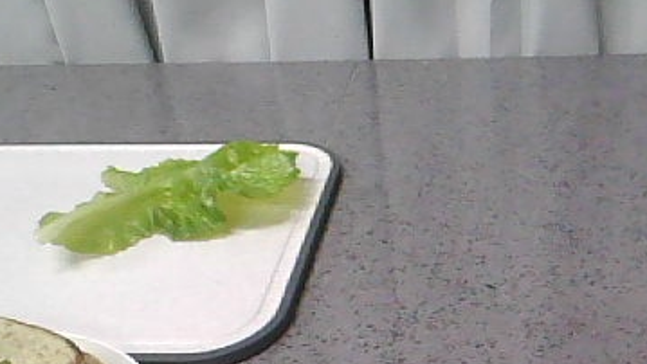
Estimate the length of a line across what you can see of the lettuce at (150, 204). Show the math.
Real size: about 15.3 cm
Edge pixels: (39, 228), (298, 173)
Apparent size = sqrt((298 - 39)^2 + (228 - 173)^2) = 265 px
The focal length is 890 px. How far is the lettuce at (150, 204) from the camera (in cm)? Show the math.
Distance = focal length * real size / apparent size = 890 * 15.3 / 265 = 51.4 cm
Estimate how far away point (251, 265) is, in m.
0.51
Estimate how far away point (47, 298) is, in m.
0.49
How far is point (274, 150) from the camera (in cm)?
58.6
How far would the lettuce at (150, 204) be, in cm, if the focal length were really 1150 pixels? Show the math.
Distance = focal length * real size / apparent size = 1150 * 15.3 / 265 = 66.4 cm
